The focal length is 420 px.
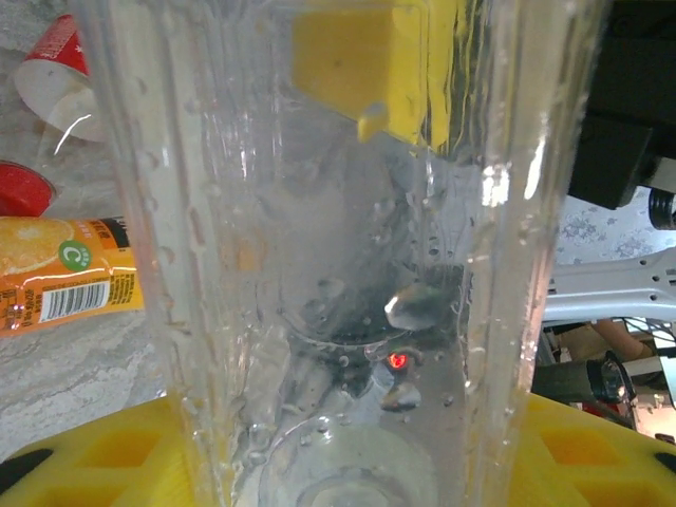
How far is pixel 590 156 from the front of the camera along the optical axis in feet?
0.389

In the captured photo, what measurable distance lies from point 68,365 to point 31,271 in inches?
3.32

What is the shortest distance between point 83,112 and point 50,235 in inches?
3.35

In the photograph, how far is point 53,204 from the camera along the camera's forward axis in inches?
10.34

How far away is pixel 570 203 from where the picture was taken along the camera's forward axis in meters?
0.665

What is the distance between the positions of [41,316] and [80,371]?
69 mm

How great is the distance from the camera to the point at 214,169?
62mm

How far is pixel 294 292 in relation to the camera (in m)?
0.067

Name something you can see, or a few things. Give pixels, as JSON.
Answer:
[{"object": "clear bottle", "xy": [338, 265]}]

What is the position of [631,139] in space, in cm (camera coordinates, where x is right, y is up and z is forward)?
(7.8, 3.1, 11.1)

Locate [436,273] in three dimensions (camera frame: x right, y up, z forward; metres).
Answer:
(0.015, -0.003, 0.066)

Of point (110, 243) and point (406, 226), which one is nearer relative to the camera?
point (406, 226)

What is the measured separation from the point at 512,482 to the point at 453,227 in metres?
0.042

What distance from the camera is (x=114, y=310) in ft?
0.790

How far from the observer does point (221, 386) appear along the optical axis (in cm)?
7.0

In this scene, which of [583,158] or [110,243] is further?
[110,243]

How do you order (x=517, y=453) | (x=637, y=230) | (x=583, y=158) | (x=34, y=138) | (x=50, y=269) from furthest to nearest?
(x=637, y=230) > (x=34, y=138) > (x=50, y=269) > (x=583, y=158) > (x=517, y=453)

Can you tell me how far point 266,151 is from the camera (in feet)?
0.201
